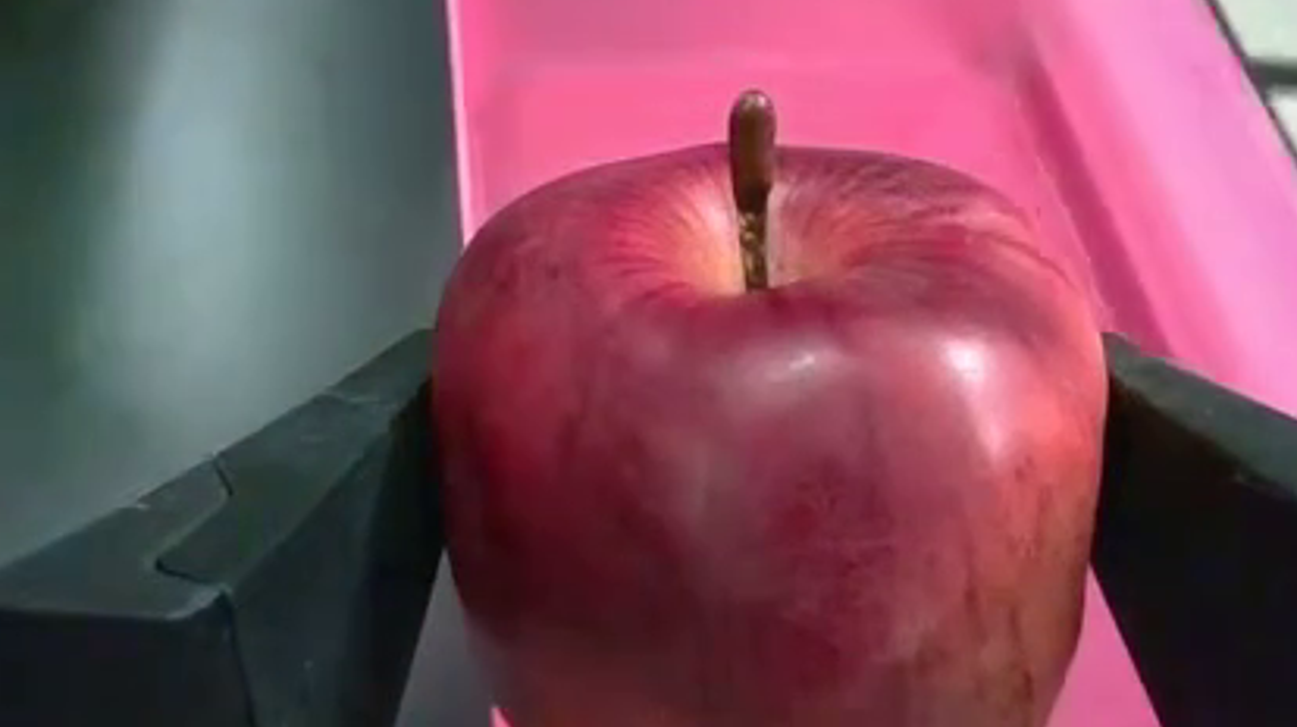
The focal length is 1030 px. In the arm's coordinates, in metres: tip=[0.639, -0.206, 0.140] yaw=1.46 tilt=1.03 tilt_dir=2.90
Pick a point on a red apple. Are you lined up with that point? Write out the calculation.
Red apple: at (772, 440)
Spot straight below the gripper: (782, 386)
Error right in the picture ≈ -0.011 m
Error up in the picture ≈ -0.020 m
Picture right, in the arm's axes = (cos(yaw), sin(yaw)) = (cos(1.46), sin(1.46)) = (0.111, 0.994)
Picture up, in the arm's axes = (-sin(yaw), cos(yaw)) = (-0.994, 0.111)
Move = error right × picture right + error up × picture up = -0.011 × (0.111, 0.994) + (-0.020) × (-0.994, 0.111) = (0.019, -0.013) m
New position = tip + move = (0.639, -0.206) + (0.019, -0.013) = (0.658, -0.219) m
Distance to move = √(0.019² + (-0.013)²) = 0.023 m
Lined up (within 0.02 m)? 0.023 ≥ 0.02, so no
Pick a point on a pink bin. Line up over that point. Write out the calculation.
Pink bin: at (938, 4)
Spot straight below the gripper: (782, 386)
Error right in the picture ≈ 0.083 m
Error up in the picture ≈ 0.179 m
Picture right, in the arm's axes = (cos(yaw), sin(yaw)) = (cos(1.46), sin(1.46)) = (0.111, 0.994)
Picture up, in the arm's axes = (-sin(yaw), cos(yaw)) = (-0.994, 0.111)
Move = error right × picture right + error up × picture up = 0.083 × (0.111, 0.994) + 0.179 × (-0.994, 0.111) = (-0.169, 0.102) m
New position = tip + move = (0.639, -0.206) + (-0.169, 0.102) = (0.470, -0.104) m
Distance to move = √((-0.169)² + 0.102²) = 0.197 m
Lined up before moving (within 0.02 m)? 0.197 ≥ 0.02, so no
